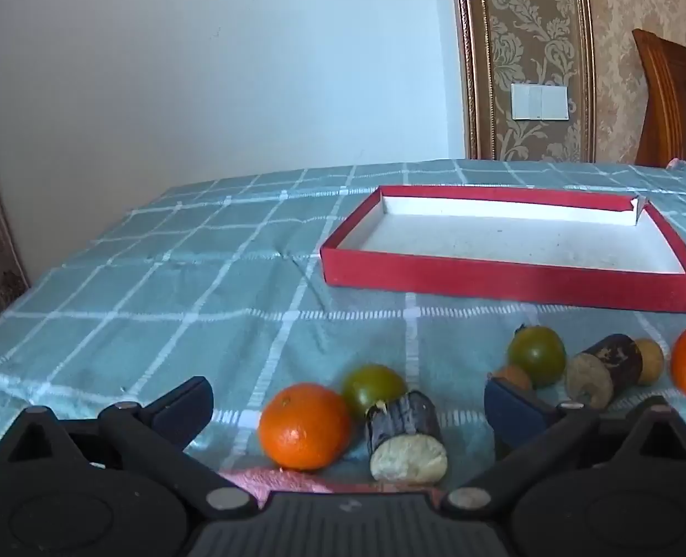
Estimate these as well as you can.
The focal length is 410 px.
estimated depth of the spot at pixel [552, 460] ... 6.9 centimeters
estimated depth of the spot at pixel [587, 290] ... 26.5 centimeters
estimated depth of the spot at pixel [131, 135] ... 84.9 centimeters
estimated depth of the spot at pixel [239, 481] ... 16.2 centimeters
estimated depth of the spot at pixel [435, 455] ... 16.0 centimeters
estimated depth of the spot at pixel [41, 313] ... 36.0 centimeters
